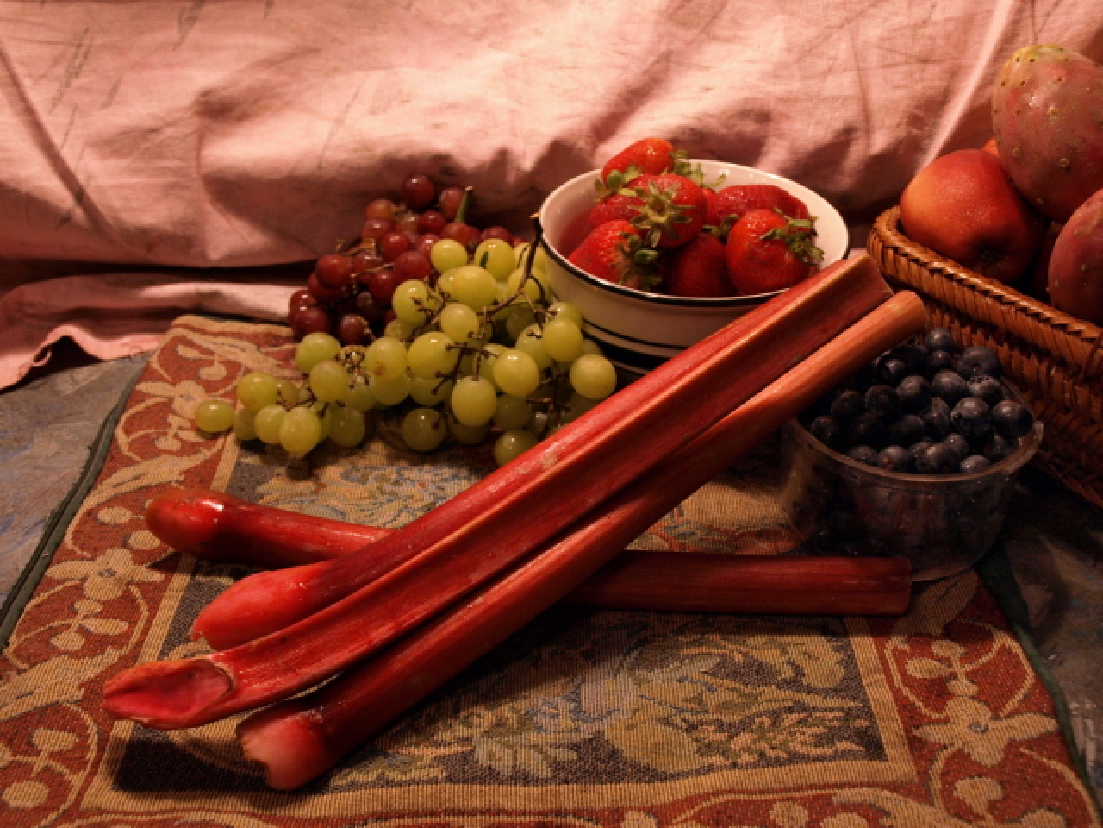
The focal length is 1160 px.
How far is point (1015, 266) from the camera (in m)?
0.556
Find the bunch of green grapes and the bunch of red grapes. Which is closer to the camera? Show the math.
Bunch of green grapes: pixel (438, 366), depth ≈ 54.9 cm
Bunch of red grapes: pixel (385, 259), depth ≈ 63.5 cm
Depths: 54.9 < 63.5
Answer: bunch of green grapes
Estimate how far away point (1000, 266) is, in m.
0.557
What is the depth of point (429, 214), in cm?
64.7
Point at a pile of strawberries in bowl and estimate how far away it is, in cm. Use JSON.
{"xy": [678, 245], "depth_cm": 54.3}
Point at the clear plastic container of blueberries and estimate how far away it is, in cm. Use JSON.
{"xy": [898, 506], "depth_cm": 48.2}
